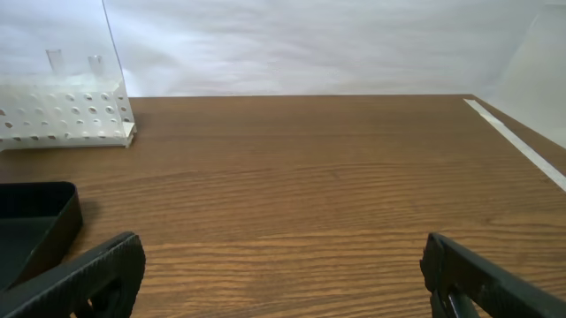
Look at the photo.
please estimate depth for the plain white backdrop sheet seen at (x=309, y=44)
[cm] Leave out the unit. Write "missing" for anything that's not in the picture.
57.7

I'd like the distance from the camera to the point at (x=298, y=297). [cm] Leave out the unit.
25.6

Compute the depth of the white perforated plastic test-tube rack seen at (x=66, y=110) in camera coordinates. [cm] Leave out the unit. Write "missing" for anything that's not in the picture.
39.4

Are the camera and the point at (x=366, y=152) more than 100 centimetres apart? Return a boolean.
False

